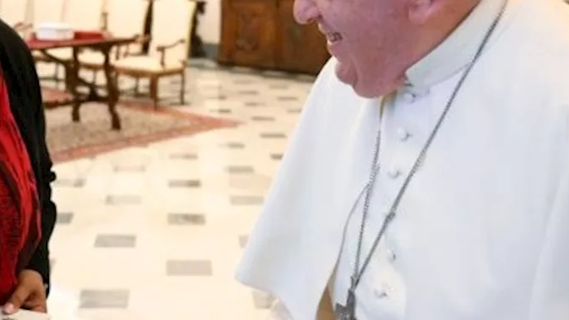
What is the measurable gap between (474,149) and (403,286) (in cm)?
25

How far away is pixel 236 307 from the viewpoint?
3.53 m

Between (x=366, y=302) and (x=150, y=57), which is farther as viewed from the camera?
(x=150, y=57)

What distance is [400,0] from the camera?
4.02 feet

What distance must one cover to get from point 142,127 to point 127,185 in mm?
1700

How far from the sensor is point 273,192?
1.64 meters

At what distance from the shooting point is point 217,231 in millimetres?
4503

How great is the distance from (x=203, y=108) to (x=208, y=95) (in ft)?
2.45

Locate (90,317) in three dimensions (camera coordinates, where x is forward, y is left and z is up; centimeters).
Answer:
(334, 80, -65)

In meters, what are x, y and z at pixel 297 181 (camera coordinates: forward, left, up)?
(1.62, -0.02, -0.04)

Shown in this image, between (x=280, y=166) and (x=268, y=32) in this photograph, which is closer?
(x=280, y=166)

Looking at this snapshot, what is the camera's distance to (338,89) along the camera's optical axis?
1586 mm

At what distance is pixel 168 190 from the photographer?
17.1 feet

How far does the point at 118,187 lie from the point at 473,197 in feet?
13.7

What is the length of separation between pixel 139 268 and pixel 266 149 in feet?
8.50

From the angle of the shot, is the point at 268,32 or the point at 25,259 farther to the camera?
the point at 268,32

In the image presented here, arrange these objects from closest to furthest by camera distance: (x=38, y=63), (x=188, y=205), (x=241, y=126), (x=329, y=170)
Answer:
(x=329, y=170), (x=188, y=205), (x=241, y=126), (x=38, y=63)

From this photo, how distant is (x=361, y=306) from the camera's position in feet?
4.75

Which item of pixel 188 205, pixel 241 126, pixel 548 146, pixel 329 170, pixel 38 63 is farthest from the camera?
pixel 38 63

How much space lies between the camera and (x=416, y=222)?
1.36 m

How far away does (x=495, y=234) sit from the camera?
126cm

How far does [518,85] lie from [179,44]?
6.83 metres

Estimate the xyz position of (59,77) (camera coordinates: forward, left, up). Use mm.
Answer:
(9484, 2681, 981)
